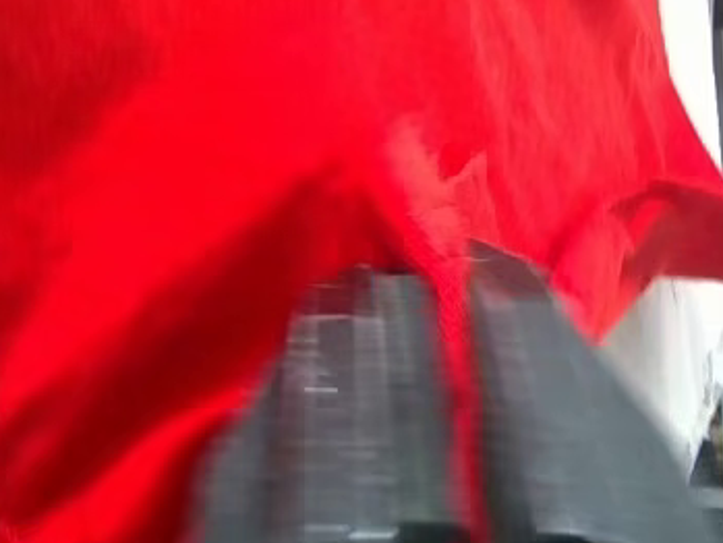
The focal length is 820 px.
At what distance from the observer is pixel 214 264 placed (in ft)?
0.290

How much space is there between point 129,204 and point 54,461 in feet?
0.086

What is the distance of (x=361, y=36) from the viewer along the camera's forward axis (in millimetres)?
114

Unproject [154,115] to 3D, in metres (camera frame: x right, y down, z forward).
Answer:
(-0.022, -0.017, 0.086)

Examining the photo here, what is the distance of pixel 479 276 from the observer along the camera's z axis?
0.077 metres

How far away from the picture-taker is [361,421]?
0.214 ft

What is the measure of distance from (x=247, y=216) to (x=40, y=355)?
27 mm

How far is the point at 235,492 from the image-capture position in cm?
6.4

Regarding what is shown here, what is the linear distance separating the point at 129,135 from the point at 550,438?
0.169ft

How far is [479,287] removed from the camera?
0.075m

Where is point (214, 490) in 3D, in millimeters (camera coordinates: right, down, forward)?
(-12, 17, 65)

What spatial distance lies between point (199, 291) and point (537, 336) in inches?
1.44

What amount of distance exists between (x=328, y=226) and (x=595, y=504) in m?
0.044

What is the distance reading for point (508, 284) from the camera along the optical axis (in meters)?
0.076

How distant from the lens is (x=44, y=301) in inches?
3.00

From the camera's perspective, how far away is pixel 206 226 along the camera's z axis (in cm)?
8.8

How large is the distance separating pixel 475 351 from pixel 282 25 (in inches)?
2.06

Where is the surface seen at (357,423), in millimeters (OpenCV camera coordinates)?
(0, 12, 65)
